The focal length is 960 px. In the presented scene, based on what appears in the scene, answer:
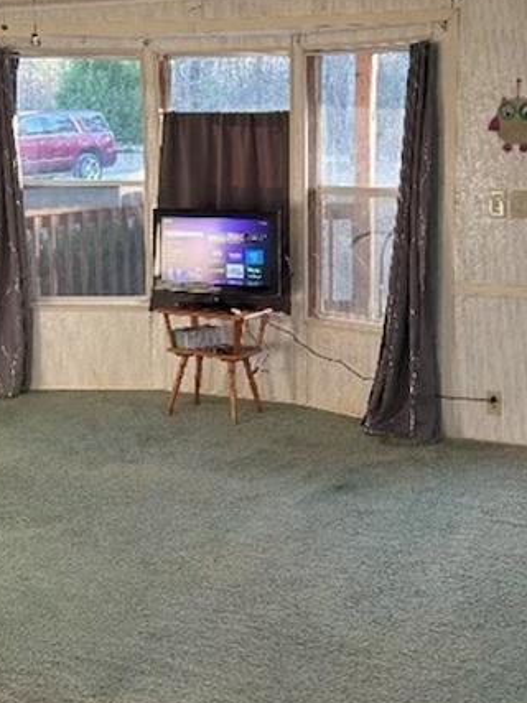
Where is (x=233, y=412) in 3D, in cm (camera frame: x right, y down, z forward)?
(-15, 30, 495)

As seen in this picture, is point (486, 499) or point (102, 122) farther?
point (102, 122)

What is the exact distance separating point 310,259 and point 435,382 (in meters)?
0.99

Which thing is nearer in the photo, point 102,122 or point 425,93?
point 425,93

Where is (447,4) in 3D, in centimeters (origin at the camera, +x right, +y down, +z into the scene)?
(86, -164, 439)

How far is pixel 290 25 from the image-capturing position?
15.8 feet

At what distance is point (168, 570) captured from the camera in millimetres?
3290

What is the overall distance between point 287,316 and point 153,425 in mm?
910

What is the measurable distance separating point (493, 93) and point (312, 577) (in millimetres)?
2444

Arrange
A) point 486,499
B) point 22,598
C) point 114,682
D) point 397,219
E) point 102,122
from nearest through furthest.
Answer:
1. point 114,682
2. point 22,598
3. point 486,499
4. point 397,219
5. point 102,122

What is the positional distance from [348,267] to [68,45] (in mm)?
2006

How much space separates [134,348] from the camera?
562cm

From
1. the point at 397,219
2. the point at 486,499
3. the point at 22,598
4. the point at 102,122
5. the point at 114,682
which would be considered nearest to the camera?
the point at 114,682

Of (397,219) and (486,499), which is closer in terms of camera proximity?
(486,499)

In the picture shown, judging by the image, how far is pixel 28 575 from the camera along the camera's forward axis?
327 cm

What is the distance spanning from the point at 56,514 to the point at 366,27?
2699 millimetres

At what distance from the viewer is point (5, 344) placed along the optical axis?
5547mm

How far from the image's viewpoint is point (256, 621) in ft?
9.60

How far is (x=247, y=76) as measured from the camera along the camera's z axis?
5.08m

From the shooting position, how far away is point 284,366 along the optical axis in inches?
208

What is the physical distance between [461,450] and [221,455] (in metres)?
1.13

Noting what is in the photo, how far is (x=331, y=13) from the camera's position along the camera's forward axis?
4.69m

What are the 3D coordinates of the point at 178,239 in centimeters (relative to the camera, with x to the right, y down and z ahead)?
(-45, -60, 513)
